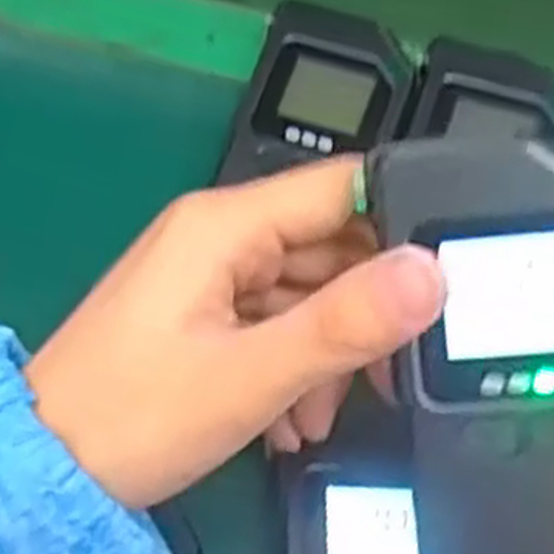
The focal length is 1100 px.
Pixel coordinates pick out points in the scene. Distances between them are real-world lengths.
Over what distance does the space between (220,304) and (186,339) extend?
0.013m

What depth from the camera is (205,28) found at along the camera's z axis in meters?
0.436

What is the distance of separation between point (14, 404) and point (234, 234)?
0.069 m

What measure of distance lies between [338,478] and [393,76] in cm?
15.1

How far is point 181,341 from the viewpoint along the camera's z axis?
26.9cm

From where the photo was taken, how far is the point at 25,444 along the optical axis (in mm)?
261

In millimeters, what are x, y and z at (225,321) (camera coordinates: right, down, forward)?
(-13, 11, 273)

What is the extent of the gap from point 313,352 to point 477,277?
0.045 metres

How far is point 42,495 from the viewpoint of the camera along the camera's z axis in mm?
257

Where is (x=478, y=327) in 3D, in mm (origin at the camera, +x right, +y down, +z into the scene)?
(48, 12, 267)

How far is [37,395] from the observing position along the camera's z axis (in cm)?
27.2

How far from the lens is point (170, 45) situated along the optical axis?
42.8 centimetres

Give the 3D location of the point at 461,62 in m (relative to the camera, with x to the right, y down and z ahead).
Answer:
(0.067, -0.079, 0.410)

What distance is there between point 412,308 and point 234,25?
0.752 ft

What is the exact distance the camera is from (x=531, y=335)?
10.43 inches

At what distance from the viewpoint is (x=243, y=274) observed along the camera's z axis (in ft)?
0.914

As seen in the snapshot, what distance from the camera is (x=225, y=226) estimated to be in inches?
10.84

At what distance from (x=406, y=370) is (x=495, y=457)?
2.9 centimetres
